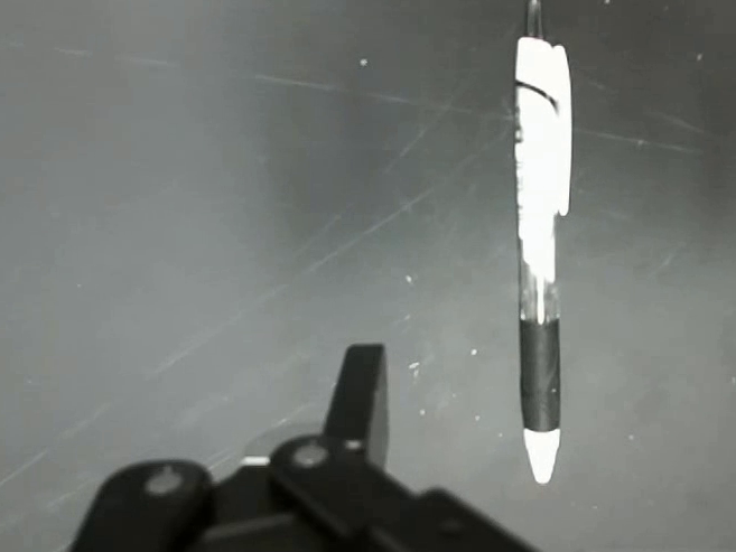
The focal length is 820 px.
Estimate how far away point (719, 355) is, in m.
0.247
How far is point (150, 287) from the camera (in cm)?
23.4
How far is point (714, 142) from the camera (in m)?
0.226
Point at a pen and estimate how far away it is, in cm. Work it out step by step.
Position in the image: (538, 209)
Opposite edges: (543, 37), (543, 483)
Apparent size = 483 - 37 = 446 px
Physical size ~ 13.1 cm
Depth = focal length * physical size / apparent size = 820 * 13.1 / 446 = 24.1 cm
